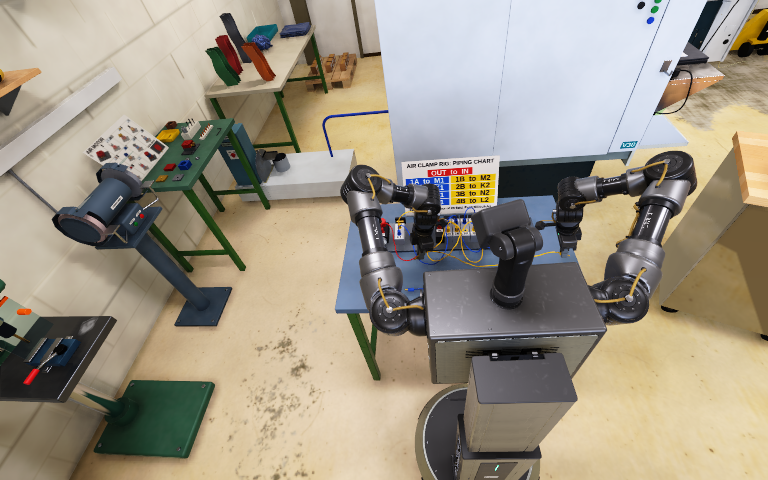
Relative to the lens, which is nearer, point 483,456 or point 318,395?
point 483,456

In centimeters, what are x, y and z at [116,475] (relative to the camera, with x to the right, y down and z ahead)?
(-144.8, 127.4, 189.1)

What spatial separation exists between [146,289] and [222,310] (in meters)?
0.542

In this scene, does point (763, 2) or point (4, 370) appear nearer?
point (4, 370)

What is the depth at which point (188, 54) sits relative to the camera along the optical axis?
2997 mm

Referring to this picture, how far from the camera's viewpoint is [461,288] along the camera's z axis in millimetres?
791

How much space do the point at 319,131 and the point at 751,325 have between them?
385.7 centimetres

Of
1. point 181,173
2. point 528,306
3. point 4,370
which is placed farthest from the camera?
point 181,173

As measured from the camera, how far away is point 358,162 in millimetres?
3528

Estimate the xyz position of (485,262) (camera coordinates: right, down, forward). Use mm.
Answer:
(417, 92, 1435)

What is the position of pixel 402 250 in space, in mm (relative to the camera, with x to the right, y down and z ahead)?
(80, 46, 1519)

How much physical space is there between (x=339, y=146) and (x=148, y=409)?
9.150 ft

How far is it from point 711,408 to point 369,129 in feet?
11.506

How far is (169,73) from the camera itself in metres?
2.767

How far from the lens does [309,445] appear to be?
6.126 feet

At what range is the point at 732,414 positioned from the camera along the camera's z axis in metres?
1.716

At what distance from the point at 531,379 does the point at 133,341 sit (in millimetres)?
2612

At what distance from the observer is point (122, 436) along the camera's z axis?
196.6 centimetres

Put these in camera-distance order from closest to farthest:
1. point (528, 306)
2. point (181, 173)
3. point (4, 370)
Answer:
point (528, 306)
point (4, 370)
point (181, 173)

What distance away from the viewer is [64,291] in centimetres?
192.1

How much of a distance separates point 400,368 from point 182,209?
85.06 inches

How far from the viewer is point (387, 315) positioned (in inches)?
32.02
